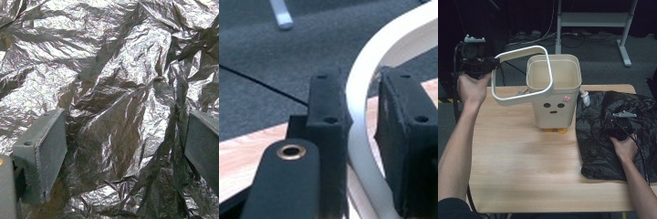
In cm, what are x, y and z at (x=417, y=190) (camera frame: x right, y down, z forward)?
(2.0, 1.8, 8.1)

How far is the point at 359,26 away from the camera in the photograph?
1.626 meters

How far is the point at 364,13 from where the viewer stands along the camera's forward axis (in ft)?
5.533

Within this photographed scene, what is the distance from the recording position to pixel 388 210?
0.288 ft

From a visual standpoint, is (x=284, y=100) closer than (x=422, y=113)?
No

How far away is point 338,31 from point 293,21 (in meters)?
0.224

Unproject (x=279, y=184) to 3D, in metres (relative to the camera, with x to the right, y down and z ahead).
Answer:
(-0.009, 0.013, 0.064)

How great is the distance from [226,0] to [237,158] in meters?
1.464

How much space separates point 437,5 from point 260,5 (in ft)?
5.595

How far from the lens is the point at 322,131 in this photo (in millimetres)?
79

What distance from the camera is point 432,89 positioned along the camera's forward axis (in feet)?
1.825

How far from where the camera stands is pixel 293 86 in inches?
54.52

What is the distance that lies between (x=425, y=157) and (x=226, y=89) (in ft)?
4.467

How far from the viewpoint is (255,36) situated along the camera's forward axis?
157.2 cm

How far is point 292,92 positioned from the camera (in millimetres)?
1365

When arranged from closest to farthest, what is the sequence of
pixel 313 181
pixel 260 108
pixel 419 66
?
pixel 313 181
pixel 260 108
pixel 419 66

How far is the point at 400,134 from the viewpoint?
0.265 ft

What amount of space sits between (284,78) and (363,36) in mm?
431

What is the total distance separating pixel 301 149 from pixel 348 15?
1.676 m

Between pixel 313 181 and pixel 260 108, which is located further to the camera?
pixel 260 108

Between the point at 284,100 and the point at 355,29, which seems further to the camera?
the point at 355,29

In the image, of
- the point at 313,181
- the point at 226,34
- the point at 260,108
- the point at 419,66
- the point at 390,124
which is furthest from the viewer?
the point at 226,34

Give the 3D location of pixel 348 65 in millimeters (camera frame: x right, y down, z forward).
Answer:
(84, -187, 1459)
